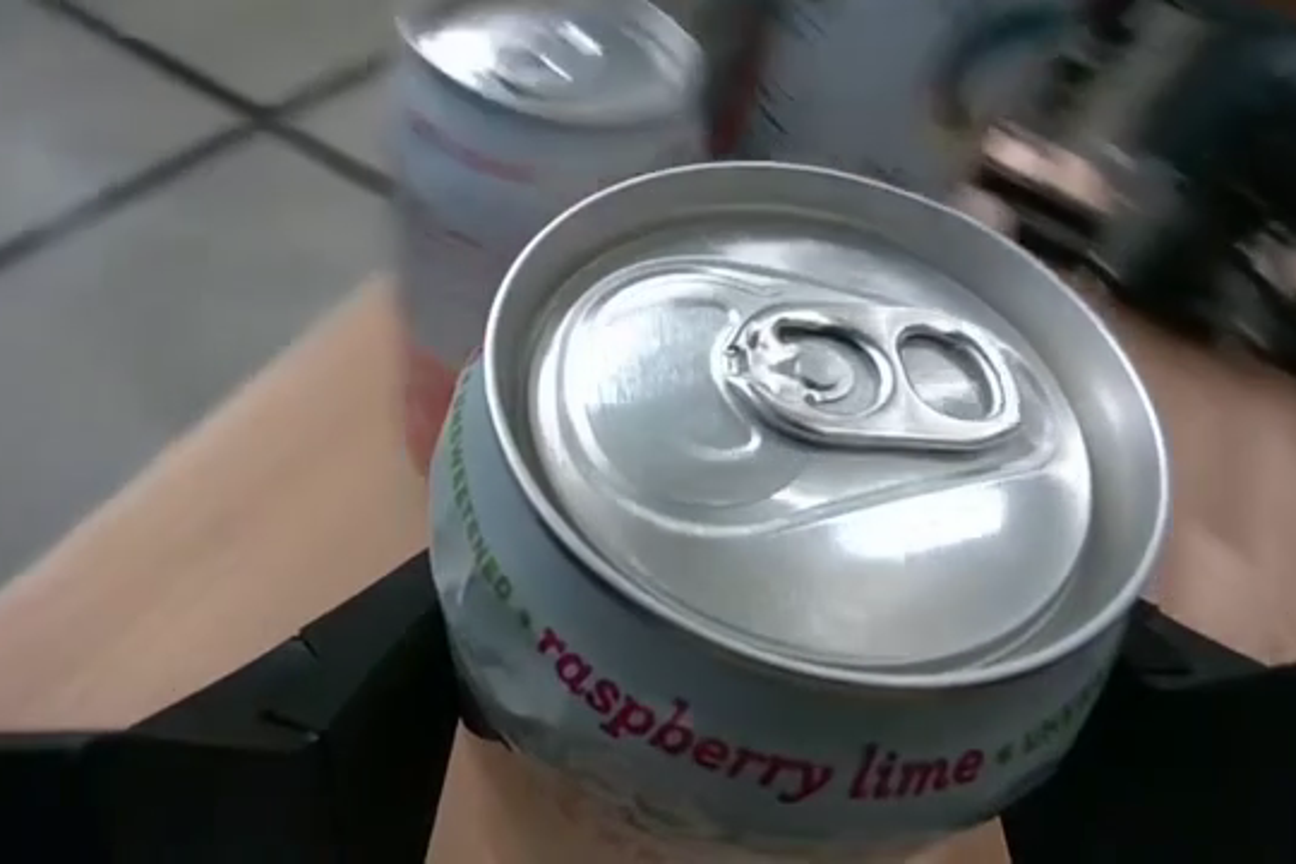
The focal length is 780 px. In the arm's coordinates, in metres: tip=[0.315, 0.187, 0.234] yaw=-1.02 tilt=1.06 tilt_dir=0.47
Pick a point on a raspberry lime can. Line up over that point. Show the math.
Raspberry lime can: at (793, 502)
Spot straight below the gripper: (674, 574)
Offset right in the picture ~ 0.001 m
Offset up in the picture ~ -0.016 m (as if seen from straight overhead; perspective puts the point's pixel above the landing spot)
Picture right, in the arm's axes = (cos(yaw), sin(yaw)) = (cos(-1.02), sin(-1.02)) = (0.523, -0.852)
Picture up, in the arm's axes = (-sin(yaw), cos(yaw)) = (0.852, 0.523)
Move = offset right * picture right + offset up * picture up = 0.001 * (0.523, -0.852) + (-0.016) * (0.852, 0.523) = (-0.013, -0.009) m
Target = tip + move = (0.315, 0.187) + (-0.013, -0.009) = (0.302, 0.178) m
Distance to move = sqrt((-0.013)**2 + (-0.009)**2) = 0.016 m
Lined up before moving (within 0.02 m)? 0.016 < 0.02, so yes
